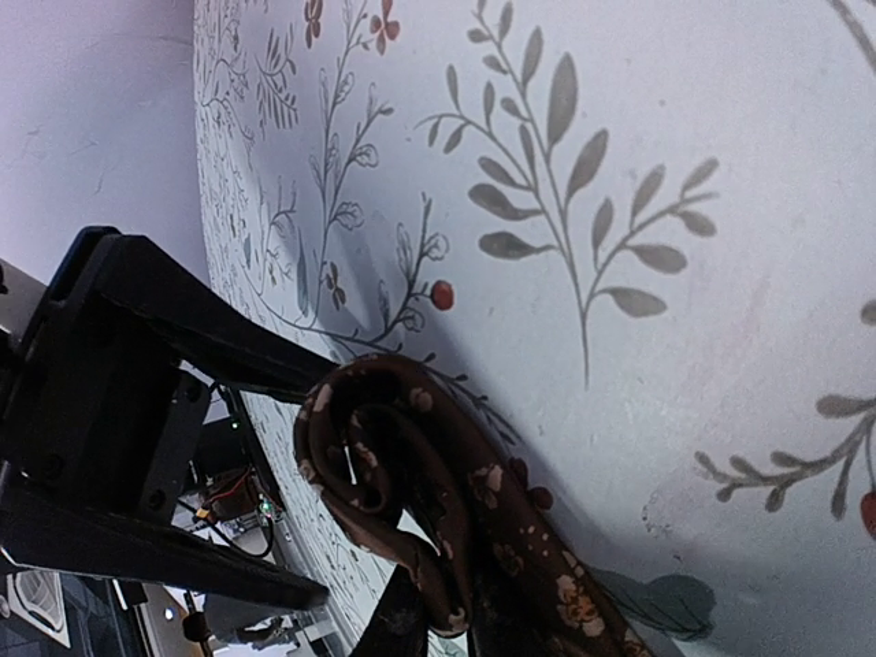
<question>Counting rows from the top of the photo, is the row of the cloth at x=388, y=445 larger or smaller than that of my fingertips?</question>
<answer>The row number is smaller for the cloth at x=388, y=445.</answer>
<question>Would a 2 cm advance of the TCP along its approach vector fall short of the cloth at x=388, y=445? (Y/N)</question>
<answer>N</answer>
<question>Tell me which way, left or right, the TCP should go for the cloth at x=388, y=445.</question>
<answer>Left, as far as I can tell.</answer>
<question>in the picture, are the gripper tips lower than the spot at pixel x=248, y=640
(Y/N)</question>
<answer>N.</answer>
